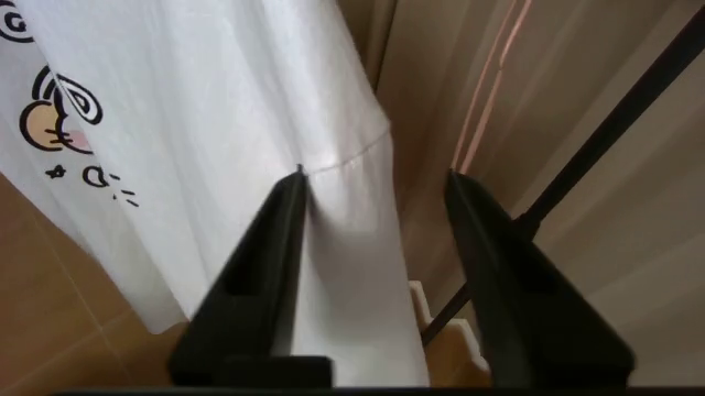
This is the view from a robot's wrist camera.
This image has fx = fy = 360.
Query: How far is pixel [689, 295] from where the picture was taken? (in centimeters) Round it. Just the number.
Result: 61
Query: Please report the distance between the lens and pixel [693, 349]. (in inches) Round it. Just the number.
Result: 26
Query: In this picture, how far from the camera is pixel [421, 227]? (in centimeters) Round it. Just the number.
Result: 107
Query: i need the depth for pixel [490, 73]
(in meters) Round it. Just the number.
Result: 0.68
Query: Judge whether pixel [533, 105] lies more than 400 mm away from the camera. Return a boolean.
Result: True
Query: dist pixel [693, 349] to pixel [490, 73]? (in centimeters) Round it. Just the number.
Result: 64
